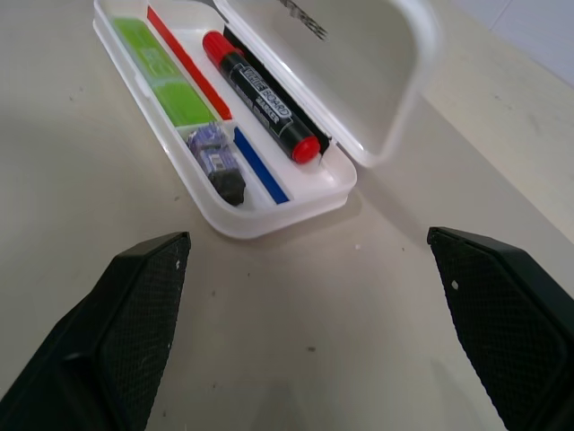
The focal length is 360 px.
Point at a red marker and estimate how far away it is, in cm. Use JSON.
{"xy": [293, 136], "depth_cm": 20.0}
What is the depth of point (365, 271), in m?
0.175
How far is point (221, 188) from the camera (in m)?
0.166
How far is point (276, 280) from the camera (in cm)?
15.6
